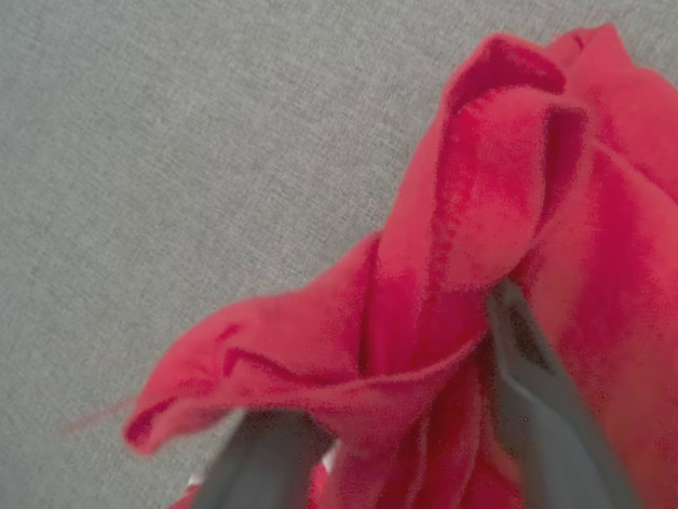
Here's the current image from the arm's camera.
Give the depth of the spot at pixel 287,40 relative to the camera.
A) 7 inches
B) 12 inches
C) 4 inches
D) 2 inches
A
the spot at pixel 326,74 vs the spot at pixel 36,182, which is further away
A) the spot at pixel 326,74
B) the spot at pixel 36,182
B
In this picture, how far from the camera is the spot at pixel 294,233?
A) 3 inches
B) 7 inches
C) 5 inches
B
